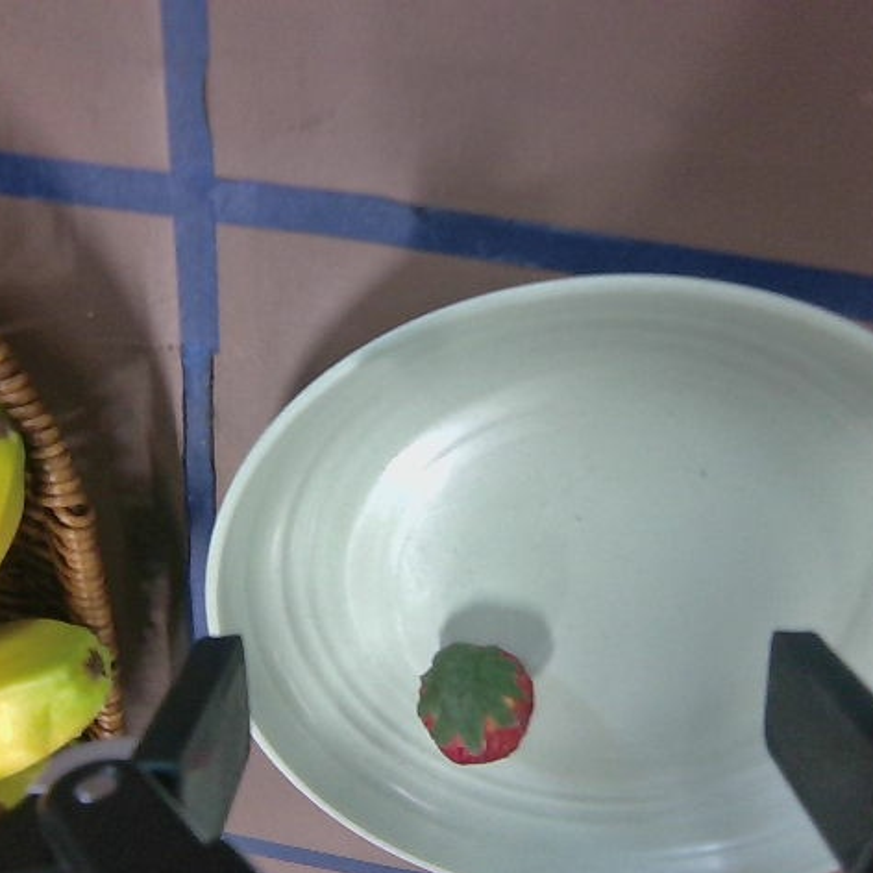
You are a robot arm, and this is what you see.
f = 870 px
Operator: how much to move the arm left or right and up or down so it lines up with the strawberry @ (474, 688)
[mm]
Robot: Left: 4 mm, then down: 37 mm.
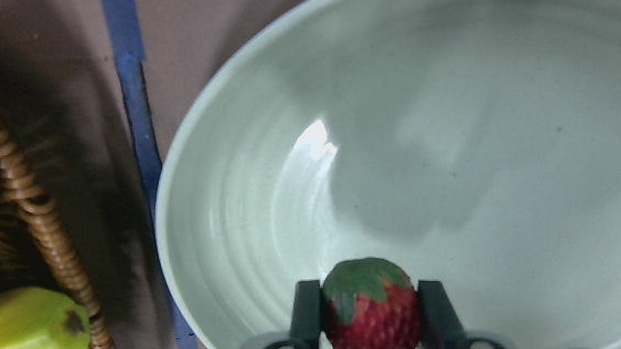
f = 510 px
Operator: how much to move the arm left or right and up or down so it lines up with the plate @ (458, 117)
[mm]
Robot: Right: 23 mm, then up: 59 mm.
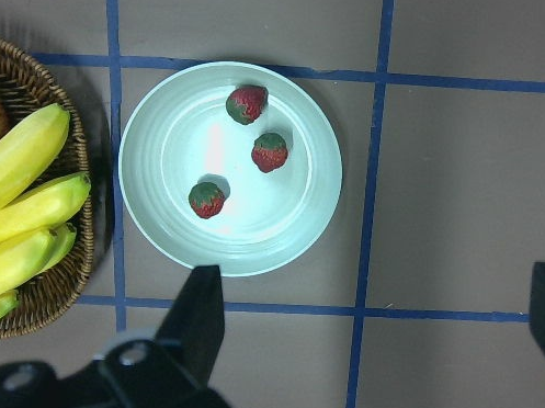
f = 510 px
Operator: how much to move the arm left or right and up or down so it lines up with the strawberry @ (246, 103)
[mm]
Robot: Left: 95 mm, then up: 21 mm.
